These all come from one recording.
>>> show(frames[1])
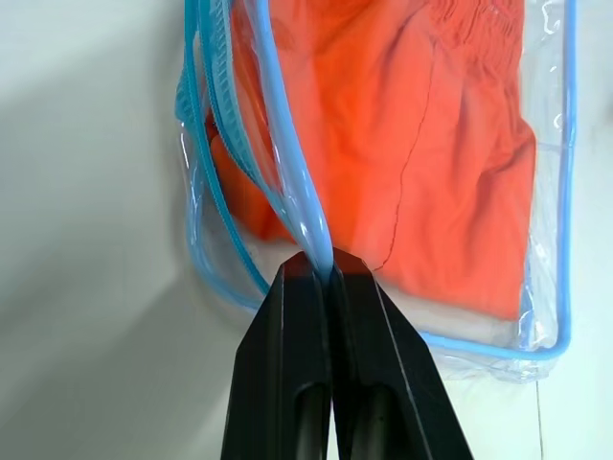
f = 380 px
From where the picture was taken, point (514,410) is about 6.7 inches away.
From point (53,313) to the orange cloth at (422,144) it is 5.4 inches.
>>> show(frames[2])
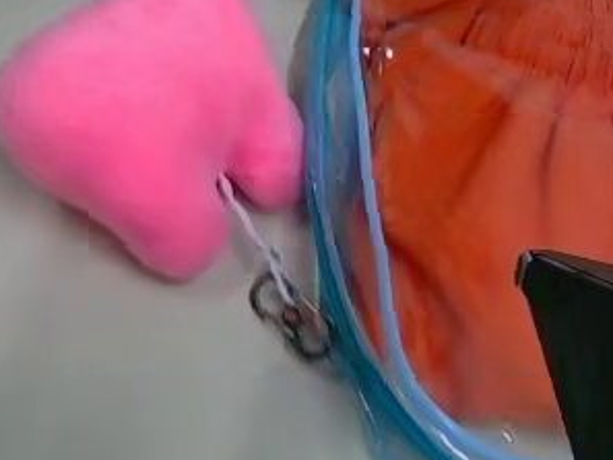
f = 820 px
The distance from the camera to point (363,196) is 10.2 inches.
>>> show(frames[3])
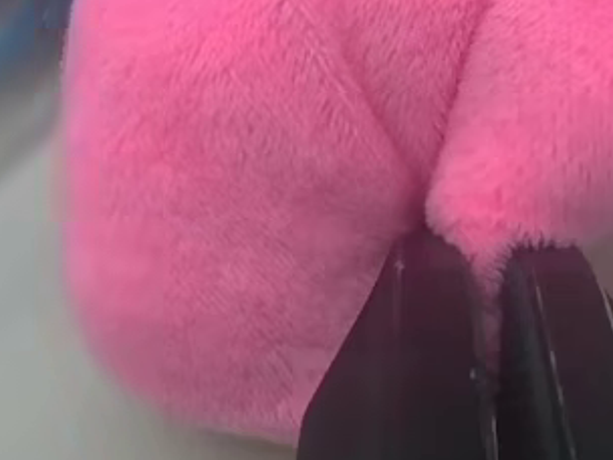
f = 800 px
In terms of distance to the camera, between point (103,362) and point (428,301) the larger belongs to point (103,362).
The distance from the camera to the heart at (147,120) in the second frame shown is 9.1 inches.
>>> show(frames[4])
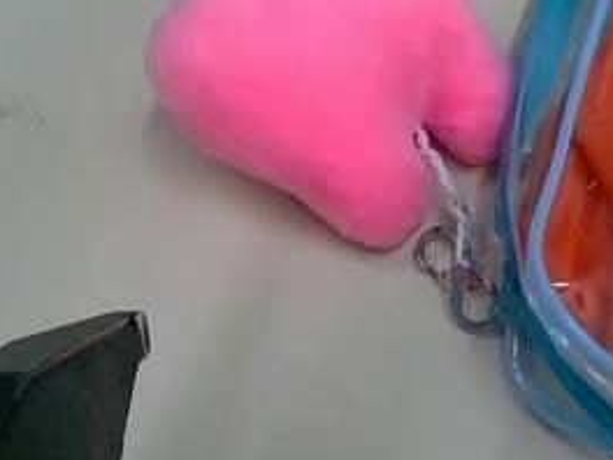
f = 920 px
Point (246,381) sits 9.2 inches from the camera.
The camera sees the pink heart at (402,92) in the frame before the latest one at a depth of 3.4 inches.
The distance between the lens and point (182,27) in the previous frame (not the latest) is 3.3 inches.
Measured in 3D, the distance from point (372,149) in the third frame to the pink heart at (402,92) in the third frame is 0.3 inches.
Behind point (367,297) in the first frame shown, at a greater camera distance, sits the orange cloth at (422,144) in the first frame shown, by 3.2 inches.
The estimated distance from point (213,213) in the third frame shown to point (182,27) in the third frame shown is 0.8 inches.
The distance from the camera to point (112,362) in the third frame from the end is 9.1 inches.
